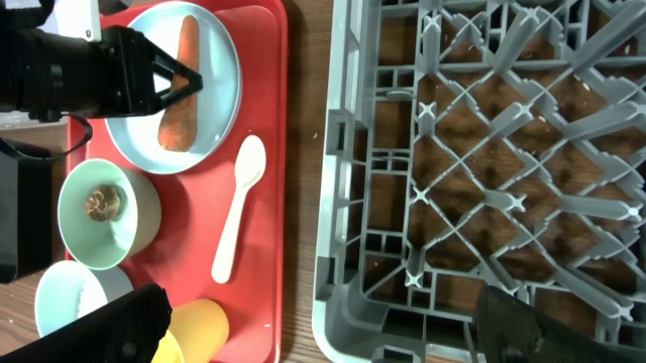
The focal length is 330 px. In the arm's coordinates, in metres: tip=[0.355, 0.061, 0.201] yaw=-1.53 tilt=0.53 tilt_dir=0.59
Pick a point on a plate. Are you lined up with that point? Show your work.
Plate: at (218, 101)
Where the gripper would land: (387, 224)
Offset right in the image ≈ -0.178 m
Offset up in the image ≈ 0.123 m
Image right, in the arm's axes = (cos(yaw), sin(yaw)) = (cos(-1.53), sin(-1.53)) = (0.041, -0.999)
Image up, in the arm's axes = (-sin(yaw), cos(yaw)) = (0.999, 0.041)
Move = offset right · image right + offset up · image up = -0.178 · (0.041, -0.999) + 0.123 · (0.999, 0.041) = (0.116, 0.183) m
Target = tip + move = (0.355, 0.061) + (0.116, 0.183) = (0.471, 0.244) m
Length of the move = √(0.116² + 0.183²) = 0.217 m
Lined up (within 0.02 m)? 0.217 ≥ 0.02, so no
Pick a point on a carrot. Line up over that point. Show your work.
Carrot: at (174, 127)
Where the gripper would land: (387, 224)
Offset right in the image ≈ -0.206 m
Offset up in the image ≈ 0.090 m
Image right, in the arm's axes = (cos(yaw), sin(yaw)) = (cos(-1.53), sin(-1.53)) = (0.041, -0.999)
Image up, in the arm's axes = (-sin(yaw), cos(yaw)) = (0.999, 0.041)
Move = offset right · image right + offset up · image up = -0.206 · (0.041, -0.999) + 0.090 · (0.999, 0.041) = (0.081, 0.209) m
Target = tip + move = (0.355, 0.061) + (0.081, 0.209) = (0.436, 0.270) m
Length of the move = √(0.081² + 0.209²) = 0.224 m
Lined up before the move (within 0.02 m)? 0.224 ≥ 0.02, so no
